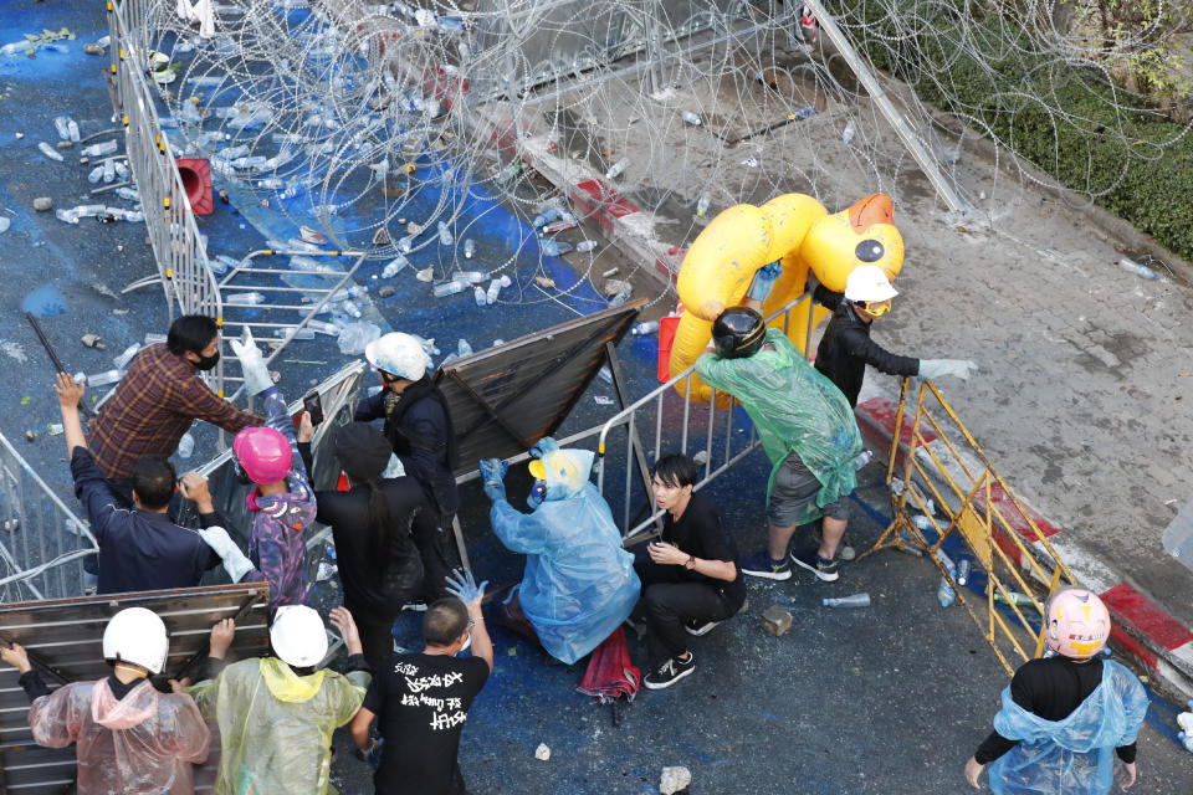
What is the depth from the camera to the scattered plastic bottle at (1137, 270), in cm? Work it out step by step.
Edges: (1119, 260), (1157, 278)
Actual span parallel to the image plane ~ 30.8 cm
Apparent span = sqrt((1157 - 1119)**2 + (278 - 260)**2) = 42 px
Focal length ~ 1160 px
Depth = focal length * actual span / apparent span = 1160 * 30.8 / 42 = 850.7 cm
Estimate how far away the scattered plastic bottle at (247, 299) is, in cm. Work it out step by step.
Edges: (226, 298), (264, 298)
Actual span parallel to the image plane ~ 26.5 cm
Apparent span = 264 - 226 = 38 px
Depth = focal length * actual span / apparent span = 1160 * 26.5 / 38 = 808.9 cm
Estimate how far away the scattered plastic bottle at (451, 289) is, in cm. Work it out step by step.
Edges: (432, 293), (470, 283)
Actual span parallel to the image plane ~ 27.5 cm
Apparent span = sqrt((470 - 432)**2 + (293 - 283)**2) = 39 px
Depth = focal length * actual span / apparent span = 1160 * 27.5 / 39 = 817.9 cm
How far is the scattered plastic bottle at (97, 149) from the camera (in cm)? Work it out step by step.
Edges: (80, 153), (117, 146)
Actual span parallel to the image plane ~ 31.0 cm
Apparent span = sqrt((117 - 80)**2 + (153 - 146)**2) = 38 px
Depth = focal length * actual span / apparent span = 1160 * 31.0 / 38 = 946.3 cm
